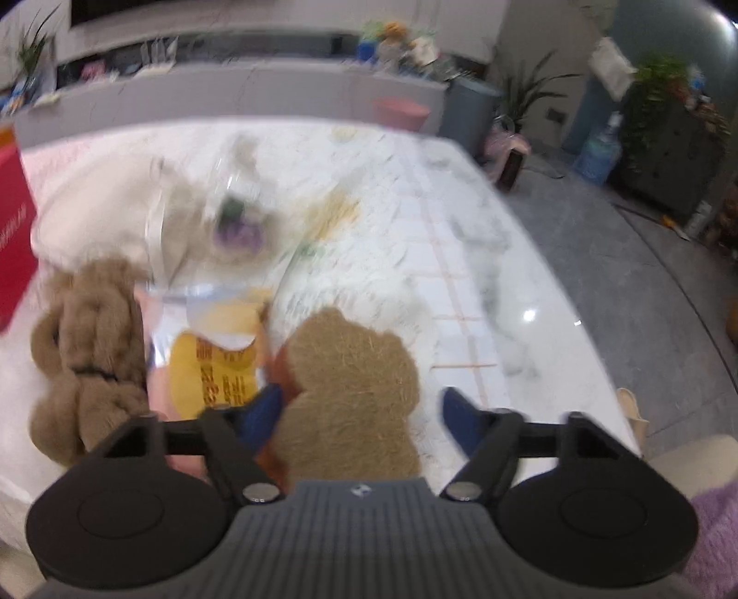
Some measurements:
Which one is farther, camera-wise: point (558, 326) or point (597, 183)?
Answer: Point (597, 183).
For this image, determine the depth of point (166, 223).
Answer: Its depth is about 207 millimetres.
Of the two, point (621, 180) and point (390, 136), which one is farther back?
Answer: Farther: point (621, 180)
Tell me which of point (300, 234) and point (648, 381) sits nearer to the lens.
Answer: Point (300, 234) is closer to the camera.
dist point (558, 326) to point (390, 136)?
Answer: It's about 377 millimetres.
